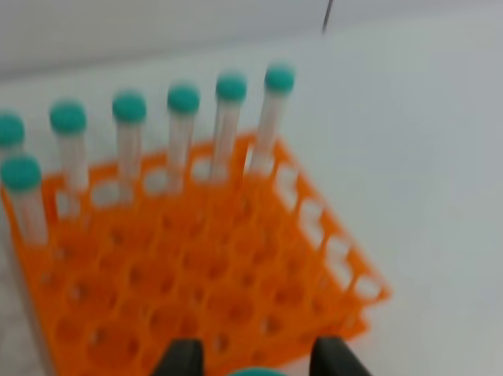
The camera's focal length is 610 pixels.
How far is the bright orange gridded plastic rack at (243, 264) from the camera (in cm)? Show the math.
Physical span ≈ 20.6 cm
Edge pixels: (36, 319), (330, 212)
Span in pixels = √((330 − 36)² + (319 − 212)²) = 313 px
Depth = focal length × physical span ÷ span in pixels = 610 × 20.6 ÷ 313 = 40.1 cm
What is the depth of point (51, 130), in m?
0.52
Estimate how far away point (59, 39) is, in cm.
54.8
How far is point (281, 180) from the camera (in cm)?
46.2
